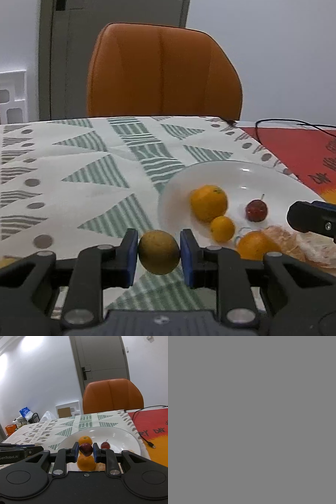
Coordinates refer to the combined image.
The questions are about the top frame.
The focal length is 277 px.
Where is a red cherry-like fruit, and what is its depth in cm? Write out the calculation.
Position in the image: (256, 211)
Edge pixels: (256, 199), (256, 222)
Size in pixels = 222 - 199 = 23 px
Physical size ≈ 2.5 cm
Distance from the camera = focal length · physical size / size in pixels = 277 · 2.5 / 23 = 30.1 cm
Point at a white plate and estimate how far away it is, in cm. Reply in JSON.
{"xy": [241, 171], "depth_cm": 32.5}
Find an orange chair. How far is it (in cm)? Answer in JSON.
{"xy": [164, 71], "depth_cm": 75.4}
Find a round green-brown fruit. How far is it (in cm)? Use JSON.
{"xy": [158, 252], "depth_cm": 12.8}
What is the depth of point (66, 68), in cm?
147.1
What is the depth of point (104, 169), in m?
0.339
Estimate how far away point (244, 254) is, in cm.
21.8
